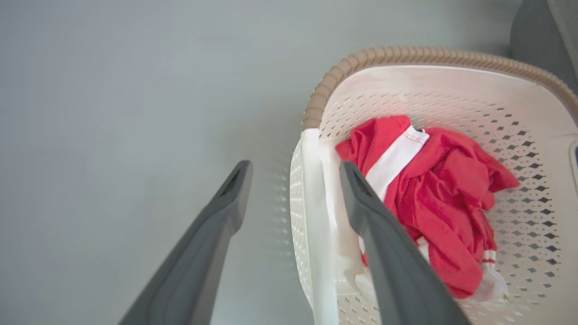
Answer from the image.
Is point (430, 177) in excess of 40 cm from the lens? No.
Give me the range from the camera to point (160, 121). Approximately 23.9 cm.
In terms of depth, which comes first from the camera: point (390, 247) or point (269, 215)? Point (390, 247).
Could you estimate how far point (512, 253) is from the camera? Approximately 21.3 cm.
